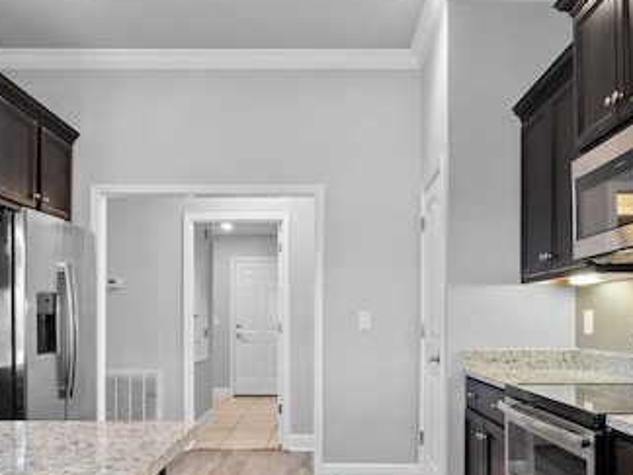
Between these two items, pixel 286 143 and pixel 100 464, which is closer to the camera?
pixel 100 464

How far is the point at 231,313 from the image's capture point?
30.2 ft

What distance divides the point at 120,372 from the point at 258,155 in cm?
234

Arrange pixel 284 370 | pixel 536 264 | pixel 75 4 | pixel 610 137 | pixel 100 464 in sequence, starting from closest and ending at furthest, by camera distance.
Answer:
pixel 100 464
pixel 610 137
pixel 536 264
pixel 75 4
pixel 284 370

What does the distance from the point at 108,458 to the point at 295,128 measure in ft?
11.5

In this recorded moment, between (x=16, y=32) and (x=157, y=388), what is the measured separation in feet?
9.23

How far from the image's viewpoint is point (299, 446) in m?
5.15

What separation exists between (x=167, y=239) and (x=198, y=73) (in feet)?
5.39

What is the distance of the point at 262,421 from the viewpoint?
22.0 ft

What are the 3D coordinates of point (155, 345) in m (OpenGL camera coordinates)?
(-1.36, -0.92, -5.33)

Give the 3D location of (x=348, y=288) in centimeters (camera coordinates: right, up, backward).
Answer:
(21, -35, -420)

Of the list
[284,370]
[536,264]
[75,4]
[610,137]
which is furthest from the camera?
[284,370]

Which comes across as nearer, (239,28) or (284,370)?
(239,28)

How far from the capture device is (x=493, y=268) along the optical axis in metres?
3.35

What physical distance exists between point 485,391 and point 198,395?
13.1 feet

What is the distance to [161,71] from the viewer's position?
173 inches

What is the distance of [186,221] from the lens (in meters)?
5.50

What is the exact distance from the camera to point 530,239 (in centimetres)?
318

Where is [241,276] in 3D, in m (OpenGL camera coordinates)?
(-1.10, -0.59, -9.31)

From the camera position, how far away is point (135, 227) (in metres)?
5.49

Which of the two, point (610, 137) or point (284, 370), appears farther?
point (284, 370)

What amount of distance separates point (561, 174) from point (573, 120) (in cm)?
27

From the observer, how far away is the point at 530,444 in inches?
83.3
